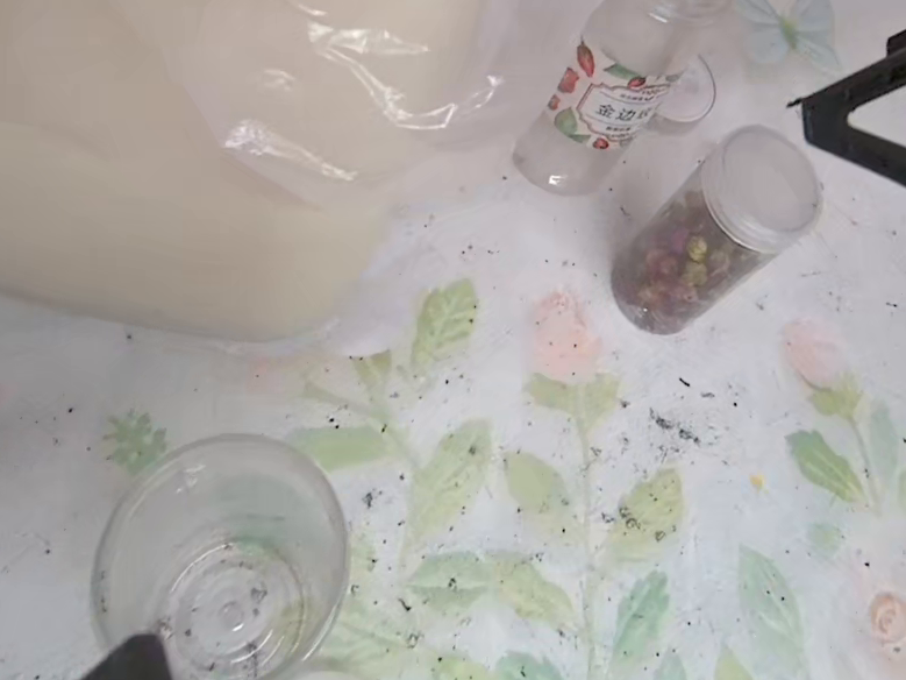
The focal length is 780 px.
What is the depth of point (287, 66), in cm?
16.2
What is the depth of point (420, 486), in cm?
35.9
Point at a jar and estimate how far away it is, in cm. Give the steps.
Position in the image: (743, 205)
Edge pixels: (678, 188), (747, 275)
Size in the image = √((747 − 678)² + (275 − 188)²) = 111 px
True size ≈ 5.0 cm
Depth = focal length × true size / size in the image = 780 × 5.0 / 111 = 35.1 cm
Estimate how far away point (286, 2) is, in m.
0.150
